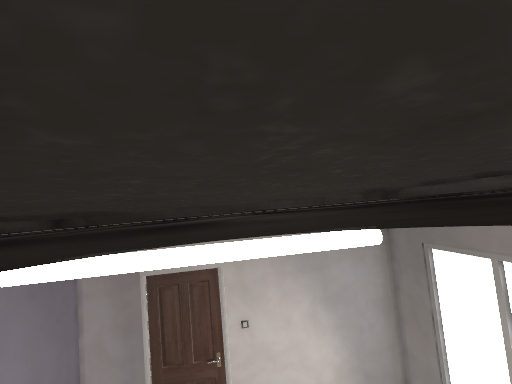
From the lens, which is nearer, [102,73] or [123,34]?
[123,34]

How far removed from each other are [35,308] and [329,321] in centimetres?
294.5

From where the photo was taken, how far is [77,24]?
0.396 feet

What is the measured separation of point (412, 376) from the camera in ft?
9.672

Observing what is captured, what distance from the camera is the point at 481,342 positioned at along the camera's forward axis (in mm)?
2163

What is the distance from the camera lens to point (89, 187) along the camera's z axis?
64.5 cm

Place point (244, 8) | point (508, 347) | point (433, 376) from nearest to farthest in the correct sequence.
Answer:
point (244, 8) < point (508, 347) < point (433, 376)

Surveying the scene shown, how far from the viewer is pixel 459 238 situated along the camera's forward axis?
2205 mm

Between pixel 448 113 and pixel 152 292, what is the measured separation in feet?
9.883

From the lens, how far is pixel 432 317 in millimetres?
2586

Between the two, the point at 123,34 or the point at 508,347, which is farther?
the point at 508,347

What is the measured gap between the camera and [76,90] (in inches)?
7.05

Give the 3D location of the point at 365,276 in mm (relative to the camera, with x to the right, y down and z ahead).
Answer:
(1377, 1063, 3108)

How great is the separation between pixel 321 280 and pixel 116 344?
7.985 ft

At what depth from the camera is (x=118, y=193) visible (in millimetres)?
835

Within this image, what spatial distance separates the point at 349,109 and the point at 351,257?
318.4 cm

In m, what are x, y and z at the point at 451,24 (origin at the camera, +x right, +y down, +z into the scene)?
(0.114, -0.098, 0.145)

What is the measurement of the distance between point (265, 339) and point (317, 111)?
3.208 metres

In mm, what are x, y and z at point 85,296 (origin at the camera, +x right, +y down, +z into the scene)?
(-1878, 1151, 2722)

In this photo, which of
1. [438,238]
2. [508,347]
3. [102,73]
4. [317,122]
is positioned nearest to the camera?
[102,73]

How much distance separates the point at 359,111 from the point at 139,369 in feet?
11.430

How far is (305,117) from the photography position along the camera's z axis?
27.5 cm

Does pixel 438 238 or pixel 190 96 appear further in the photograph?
pixel 438 238
